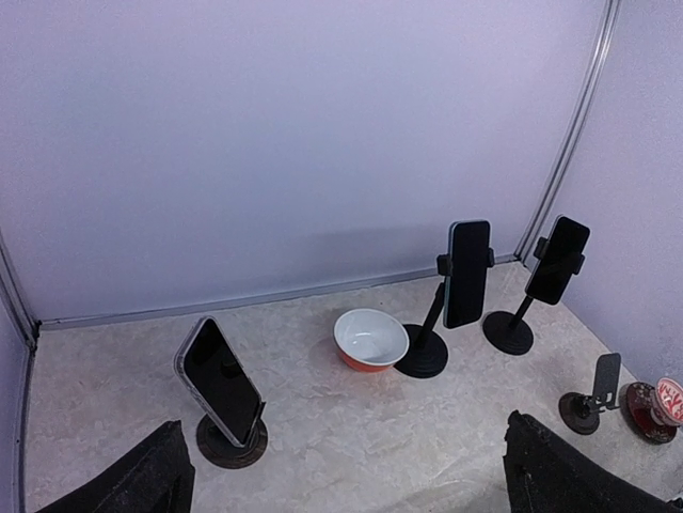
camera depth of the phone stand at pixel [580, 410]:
54.5 centimetres
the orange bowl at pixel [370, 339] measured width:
11.5 centimetres
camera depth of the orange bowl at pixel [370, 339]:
61.0 centimetres
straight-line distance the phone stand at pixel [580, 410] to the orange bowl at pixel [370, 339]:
40.9 centimetres
